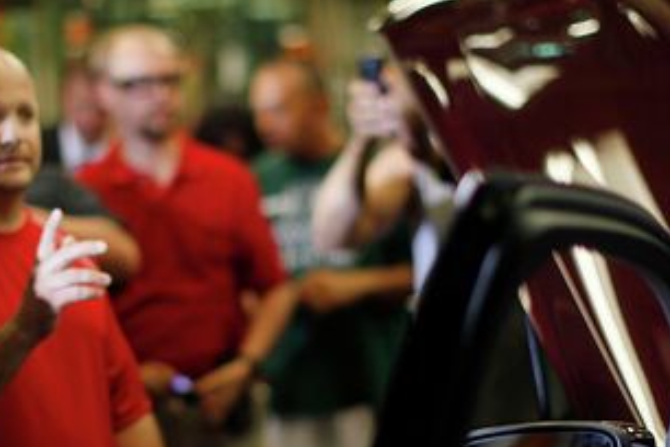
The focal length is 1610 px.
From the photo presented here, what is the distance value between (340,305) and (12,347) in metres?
2.83

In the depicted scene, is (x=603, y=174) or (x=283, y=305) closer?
(x=603, y=174)

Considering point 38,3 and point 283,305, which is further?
point 38,3

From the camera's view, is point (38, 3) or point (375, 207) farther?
point (38, 3)

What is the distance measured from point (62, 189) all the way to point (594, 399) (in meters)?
1.97

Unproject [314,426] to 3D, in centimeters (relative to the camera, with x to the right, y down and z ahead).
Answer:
(-7, 70, 551)

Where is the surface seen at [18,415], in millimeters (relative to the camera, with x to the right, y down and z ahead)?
(-575, 348, 2886)

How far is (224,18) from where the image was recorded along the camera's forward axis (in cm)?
1549

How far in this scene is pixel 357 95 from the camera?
5.00m

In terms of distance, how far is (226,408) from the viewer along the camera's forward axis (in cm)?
481

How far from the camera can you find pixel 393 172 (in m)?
5.45

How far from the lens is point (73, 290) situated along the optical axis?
260 centimetres

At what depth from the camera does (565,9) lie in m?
3.33

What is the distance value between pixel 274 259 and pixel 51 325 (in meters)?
2.46

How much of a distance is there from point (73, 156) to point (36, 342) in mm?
4654

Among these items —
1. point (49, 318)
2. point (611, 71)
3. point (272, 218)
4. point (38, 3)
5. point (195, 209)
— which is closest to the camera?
point (49, 318)

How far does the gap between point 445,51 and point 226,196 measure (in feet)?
6.21

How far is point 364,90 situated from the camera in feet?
16.3

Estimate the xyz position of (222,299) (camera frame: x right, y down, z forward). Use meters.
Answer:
(-0.35, 0.23, 4.96)

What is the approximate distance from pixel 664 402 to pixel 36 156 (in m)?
1.23

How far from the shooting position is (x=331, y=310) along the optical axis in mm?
5463

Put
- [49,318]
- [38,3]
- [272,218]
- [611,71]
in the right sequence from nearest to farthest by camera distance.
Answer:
[49,318] → [611,71] → [272,218] → [38,3]

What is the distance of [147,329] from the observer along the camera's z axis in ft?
15.9
